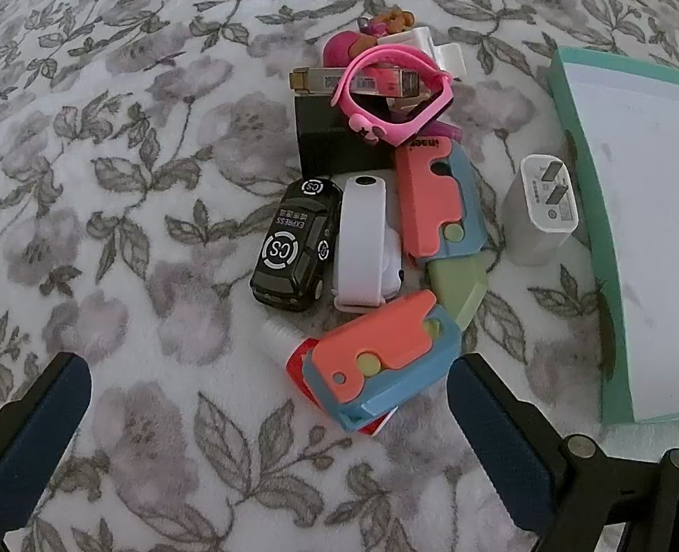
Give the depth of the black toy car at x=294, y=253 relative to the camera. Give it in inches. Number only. 7.6
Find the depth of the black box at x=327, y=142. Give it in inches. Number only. 8.3
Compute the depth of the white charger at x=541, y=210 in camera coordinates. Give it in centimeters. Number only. 17.8
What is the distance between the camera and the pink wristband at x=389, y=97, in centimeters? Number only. 20.3
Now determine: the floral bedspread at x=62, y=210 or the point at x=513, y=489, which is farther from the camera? floral bedspread at x=62, y=210
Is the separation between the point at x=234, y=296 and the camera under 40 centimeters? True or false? true
